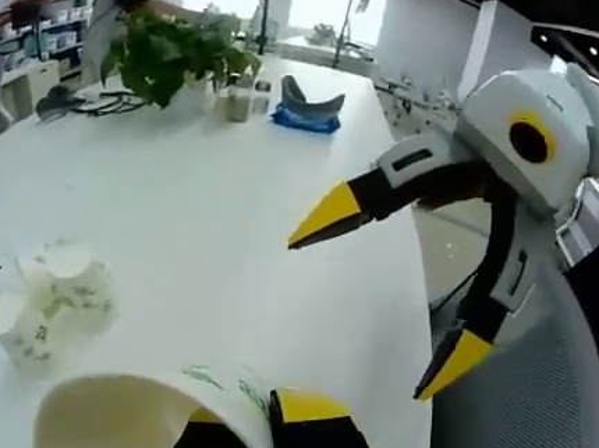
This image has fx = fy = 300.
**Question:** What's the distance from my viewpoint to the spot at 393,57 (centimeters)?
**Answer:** 455.2 cm or so.

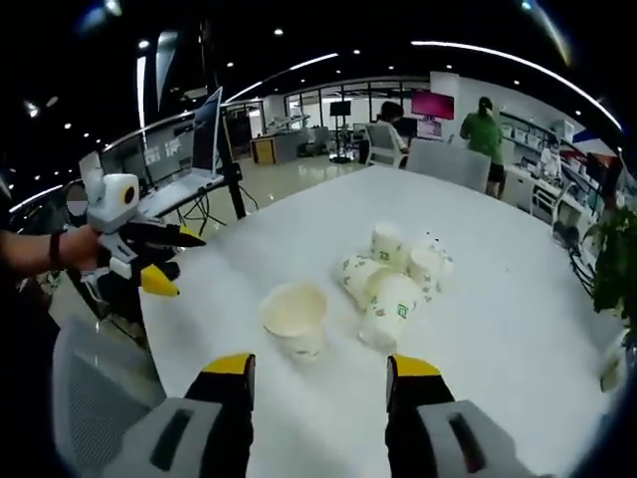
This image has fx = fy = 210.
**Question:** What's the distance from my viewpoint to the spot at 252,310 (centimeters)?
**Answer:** 32.2 cm or so.

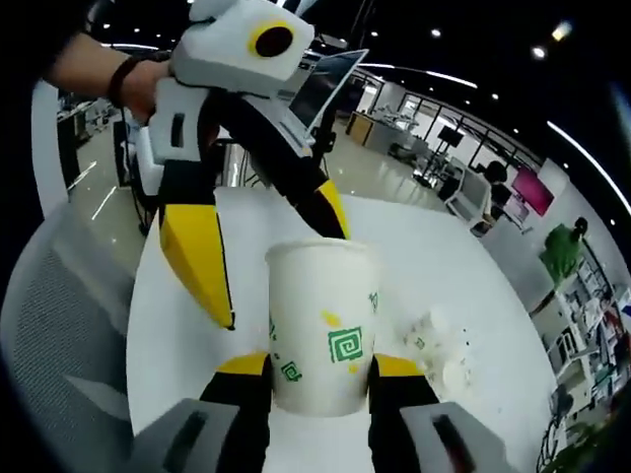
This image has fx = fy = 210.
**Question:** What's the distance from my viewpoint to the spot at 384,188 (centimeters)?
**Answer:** 281.3 cm or so.

